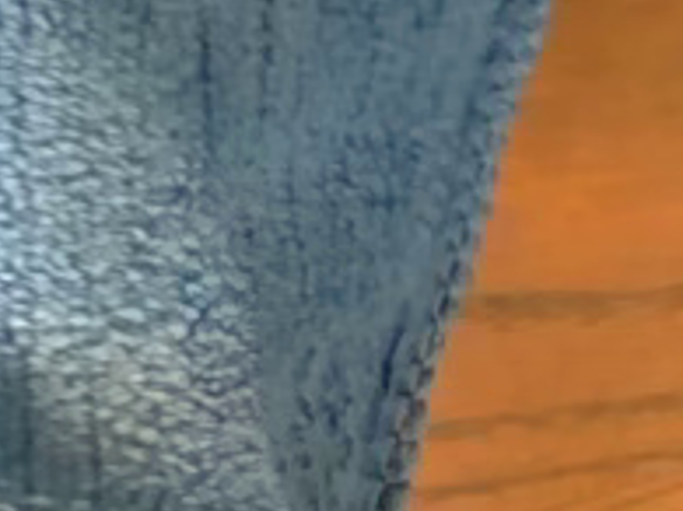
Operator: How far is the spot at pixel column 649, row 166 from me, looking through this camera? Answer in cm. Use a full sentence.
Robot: Looking through the camera, the spot at pixel column 649, row 166 is about 15.8 centimetres away.
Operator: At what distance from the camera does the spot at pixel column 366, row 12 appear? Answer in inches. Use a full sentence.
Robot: From the lens, the spot at pixel column 366, row 12 is about 5.4 inches away.
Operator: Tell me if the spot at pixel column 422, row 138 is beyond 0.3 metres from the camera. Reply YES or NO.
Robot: NO
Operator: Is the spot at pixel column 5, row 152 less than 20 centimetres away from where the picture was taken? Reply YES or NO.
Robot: YES
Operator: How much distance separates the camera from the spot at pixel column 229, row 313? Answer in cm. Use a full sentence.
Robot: The spot at pixel column 229, row 313 is at a depth of 14.6 centimetres.
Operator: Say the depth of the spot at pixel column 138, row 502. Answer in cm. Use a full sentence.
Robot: The spot at pixel column 138, row 502 appears at a camera distance of 15.2 centimetres.
